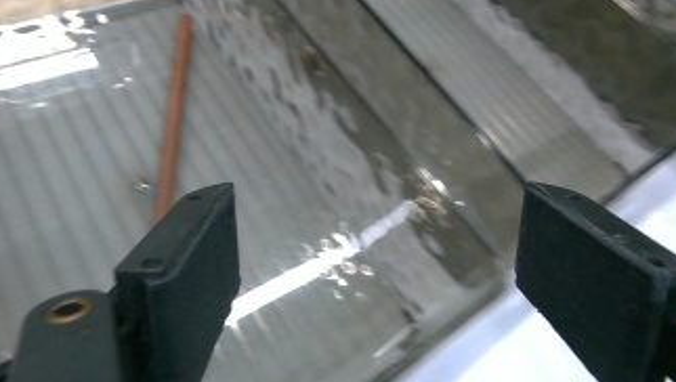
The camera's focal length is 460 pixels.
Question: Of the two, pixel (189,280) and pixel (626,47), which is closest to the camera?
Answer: Pixel (189,280)

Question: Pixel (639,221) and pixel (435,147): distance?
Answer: 161 mm

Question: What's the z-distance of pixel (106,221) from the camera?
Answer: 204 mm

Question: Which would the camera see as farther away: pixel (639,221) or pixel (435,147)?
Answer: Pixel (639,221)

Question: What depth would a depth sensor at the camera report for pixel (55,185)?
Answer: 208 mm

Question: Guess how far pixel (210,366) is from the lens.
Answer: 183 mm

